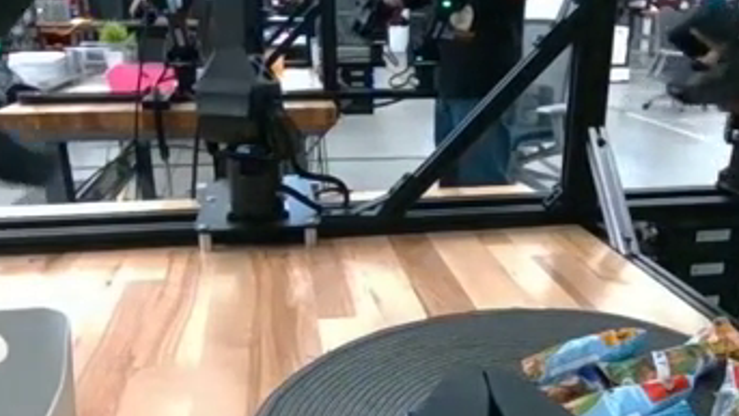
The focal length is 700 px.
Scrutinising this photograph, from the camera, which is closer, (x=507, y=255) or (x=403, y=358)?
(x=403, y=358)

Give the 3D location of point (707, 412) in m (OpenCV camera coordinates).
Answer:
(0.205, 0.123, 0.396)

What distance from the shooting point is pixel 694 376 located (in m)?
0.422

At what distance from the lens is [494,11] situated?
2062 millimetres

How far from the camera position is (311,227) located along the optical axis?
0.770 m

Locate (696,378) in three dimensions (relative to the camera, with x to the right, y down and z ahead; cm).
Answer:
(21.3, 11.0, 42.7)

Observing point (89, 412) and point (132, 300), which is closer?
point (89, 412)

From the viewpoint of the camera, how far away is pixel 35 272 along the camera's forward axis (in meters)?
0.701

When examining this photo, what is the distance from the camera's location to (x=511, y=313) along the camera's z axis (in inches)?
22.71

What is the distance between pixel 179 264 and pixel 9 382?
0.304 m

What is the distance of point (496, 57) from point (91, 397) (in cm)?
182.7

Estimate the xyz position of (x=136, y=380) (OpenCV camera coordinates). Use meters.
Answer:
(-0.163, 0.122, 0.496)

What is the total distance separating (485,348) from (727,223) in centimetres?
51.5

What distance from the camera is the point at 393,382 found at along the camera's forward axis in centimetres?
47.1

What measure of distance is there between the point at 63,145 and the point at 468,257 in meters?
1.461

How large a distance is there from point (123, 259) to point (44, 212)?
0.564ft

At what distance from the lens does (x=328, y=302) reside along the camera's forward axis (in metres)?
0.618

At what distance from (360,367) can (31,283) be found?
1.174 ft

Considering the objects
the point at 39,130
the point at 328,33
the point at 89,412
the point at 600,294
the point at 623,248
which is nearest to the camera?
the point at 89,412

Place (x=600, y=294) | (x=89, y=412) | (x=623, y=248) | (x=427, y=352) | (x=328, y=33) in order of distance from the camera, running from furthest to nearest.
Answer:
(x=328, y=33), (x=623, y=248), (x=600, y=294), (x=427, y=352), (x=89, y=412)

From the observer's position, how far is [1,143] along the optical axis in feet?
1.487

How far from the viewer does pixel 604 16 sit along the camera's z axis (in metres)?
0.772

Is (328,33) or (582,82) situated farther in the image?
(328,33)
